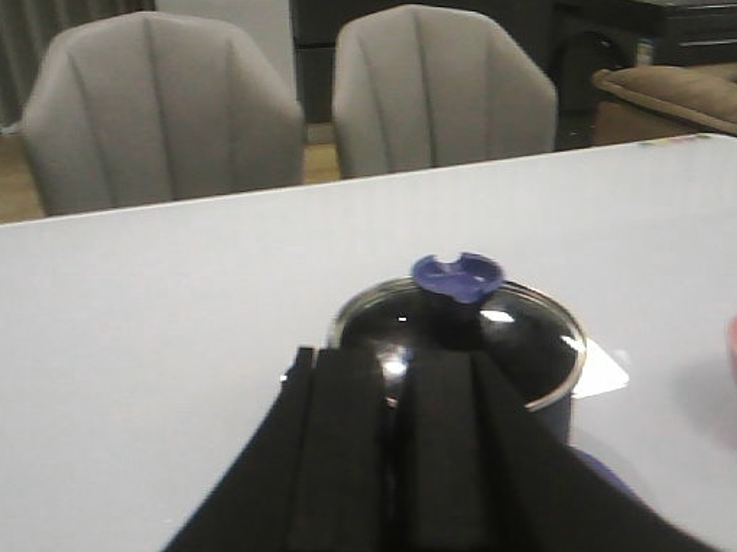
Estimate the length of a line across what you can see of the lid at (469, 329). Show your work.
Real size ≈ 17.0 cm
Edge pixels: (334, 321), (585, 336)
Size in the image = √((585 − 334)² + (336 − 321)²) = 251 px
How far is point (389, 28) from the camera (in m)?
1.447
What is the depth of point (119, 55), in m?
1.302
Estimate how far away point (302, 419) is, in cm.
9.6
